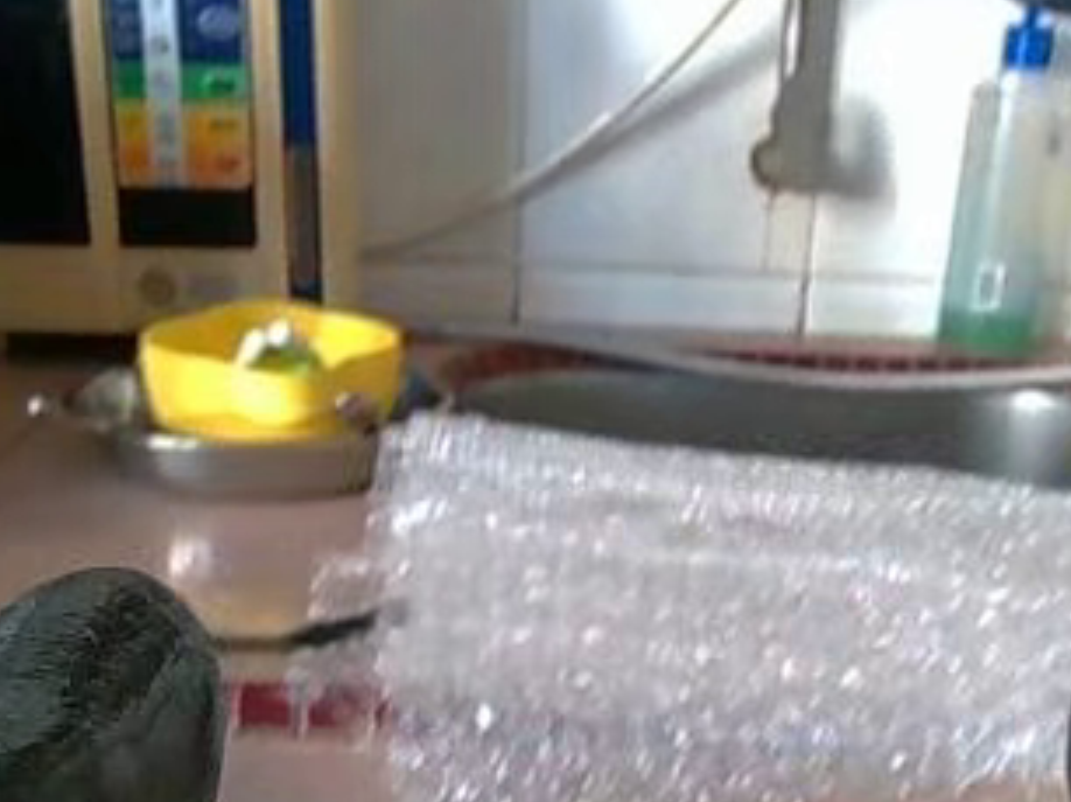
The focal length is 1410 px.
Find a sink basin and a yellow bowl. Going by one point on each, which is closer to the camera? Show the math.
Sink basin: at (1006, 436), depth ≈ 87.7 cm
Yellow bowl: at (204, 393), depth ≈ 56.2 cm
Comparison: 56.2 < 87.7
Closer to the camera: yellow bowl
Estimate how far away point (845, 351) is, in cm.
90.1
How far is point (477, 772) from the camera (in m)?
0.403
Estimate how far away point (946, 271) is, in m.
0.912
